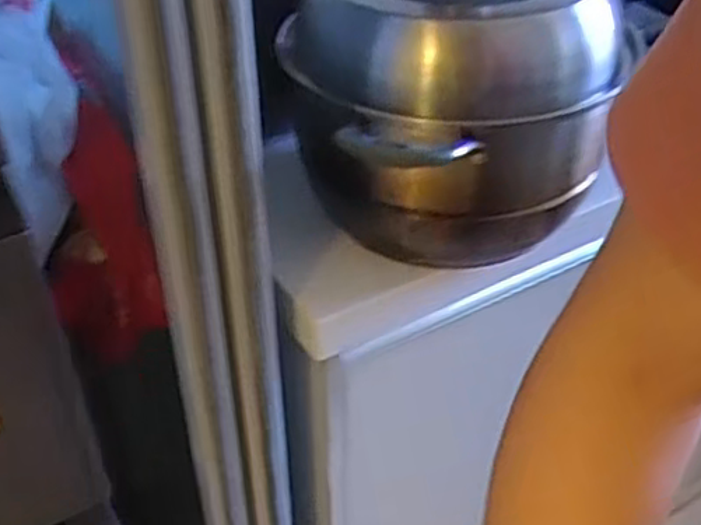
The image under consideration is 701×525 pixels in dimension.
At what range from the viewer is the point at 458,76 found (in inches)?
25.53

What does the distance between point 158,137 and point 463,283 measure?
0.328 m

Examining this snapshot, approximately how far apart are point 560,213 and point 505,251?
0.185ft

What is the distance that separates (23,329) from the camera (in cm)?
68.8

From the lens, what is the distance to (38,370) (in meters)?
0.715

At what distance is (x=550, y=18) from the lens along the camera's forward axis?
0.624m

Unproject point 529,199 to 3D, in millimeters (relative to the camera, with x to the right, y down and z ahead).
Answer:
(143, -51, 698)

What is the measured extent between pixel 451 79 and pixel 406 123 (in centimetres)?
5.1

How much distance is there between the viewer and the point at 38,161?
676mm

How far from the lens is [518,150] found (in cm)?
65.2

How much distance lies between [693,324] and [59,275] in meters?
0.514

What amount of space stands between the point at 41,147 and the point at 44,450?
0.933ft

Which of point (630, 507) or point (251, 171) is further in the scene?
point (251, 171)

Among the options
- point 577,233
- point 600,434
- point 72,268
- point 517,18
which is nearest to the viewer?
point 600,434

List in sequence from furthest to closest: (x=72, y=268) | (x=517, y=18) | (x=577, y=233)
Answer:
1. (x=577, y=233)
2. (x=72, y=268)
3. (x=517, y=18)

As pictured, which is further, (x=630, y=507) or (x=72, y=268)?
(x=72, y=268)

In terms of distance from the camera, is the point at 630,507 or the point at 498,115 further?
the point at 498,115

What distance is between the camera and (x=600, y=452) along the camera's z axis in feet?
1.235

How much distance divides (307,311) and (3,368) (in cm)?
26.0

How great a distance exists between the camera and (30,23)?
684mm

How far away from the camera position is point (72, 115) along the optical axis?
0.678 meters

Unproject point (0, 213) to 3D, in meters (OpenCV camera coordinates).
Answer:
(-0.195, -0.027, 0.464)

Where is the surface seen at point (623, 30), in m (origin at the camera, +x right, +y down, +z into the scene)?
(0.206, -0.177, 0.665)
